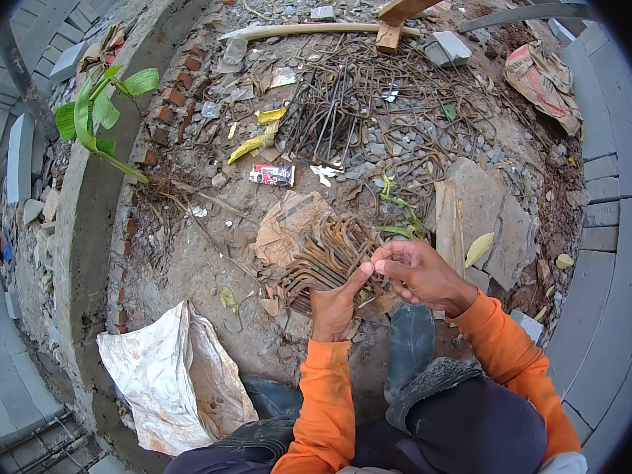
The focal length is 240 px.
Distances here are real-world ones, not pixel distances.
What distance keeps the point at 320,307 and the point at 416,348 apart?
29.8 centimetres

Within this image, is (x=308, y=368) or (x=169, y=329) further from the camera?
(x=169, y=329)

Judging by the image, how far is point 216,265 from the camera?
55.9 cm

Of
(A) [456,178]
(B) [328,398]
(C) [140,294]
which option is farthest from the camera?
(C) [140,294]

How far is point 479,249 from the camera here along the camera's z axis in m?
0.47

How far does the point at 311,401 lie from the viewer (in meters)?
0.31

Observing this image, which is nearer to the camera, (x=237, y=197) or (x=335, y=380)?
(x=335, y=380)

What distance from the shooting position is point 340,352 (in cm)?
33.3

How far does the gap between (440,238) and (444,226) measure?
1.13 inches

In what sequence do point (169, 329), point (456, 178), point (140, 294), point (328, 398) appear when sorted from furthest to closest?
point (140, 294), point (169, 329), point (456, 178), point (328, 398)

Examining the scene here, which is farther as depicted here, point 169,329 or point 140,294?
point 140,294

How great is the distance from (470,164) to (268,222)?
502 millimetres

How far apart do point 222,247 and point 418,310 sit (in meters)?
0.47

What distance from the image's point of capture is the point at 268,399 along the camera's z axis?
0.49m

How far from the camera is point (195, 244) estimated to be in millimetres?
577

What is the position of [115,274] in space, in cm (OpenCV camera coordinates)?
(-61.4, 11.0, 55.0)

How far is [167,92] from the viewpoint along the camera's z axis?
53.3 cm

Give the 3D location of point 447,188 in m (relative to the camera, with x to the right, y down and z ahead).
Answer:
(0.276, -0.102, 0.448)

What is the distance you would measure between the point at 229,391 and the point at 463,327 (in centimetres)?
54.2

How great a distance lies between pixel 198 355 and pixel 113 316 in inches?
13.68

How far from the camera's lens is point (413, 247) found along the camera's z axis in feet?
1.03

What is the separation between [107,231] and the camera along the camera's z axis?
1.707 ft

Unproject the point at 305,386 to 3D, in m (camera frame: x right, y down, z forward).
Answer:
(-0.014, 0.226, 0.319)
